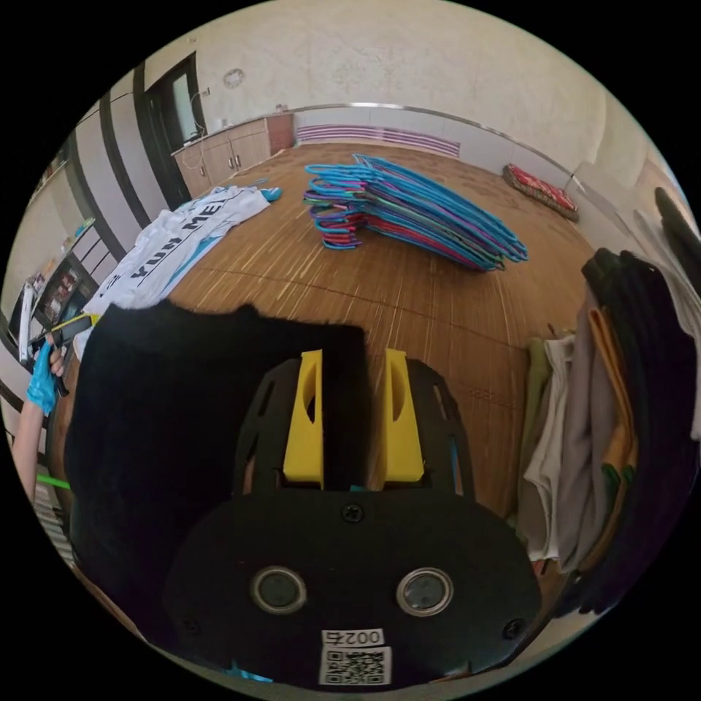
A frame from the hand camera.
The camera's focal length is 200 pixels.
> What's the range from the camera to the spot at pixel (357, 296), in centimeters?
~28.6 cm
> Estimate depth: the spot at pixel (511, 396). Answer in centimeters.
~22.0 cm
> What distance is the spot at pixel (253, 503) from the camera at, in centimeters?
~4.4 cm
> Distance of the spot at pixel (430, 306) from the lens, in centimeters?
~28.3 cm
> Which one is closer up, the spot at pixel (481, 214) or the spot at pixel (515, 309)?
the spot at pixel (481, 214)
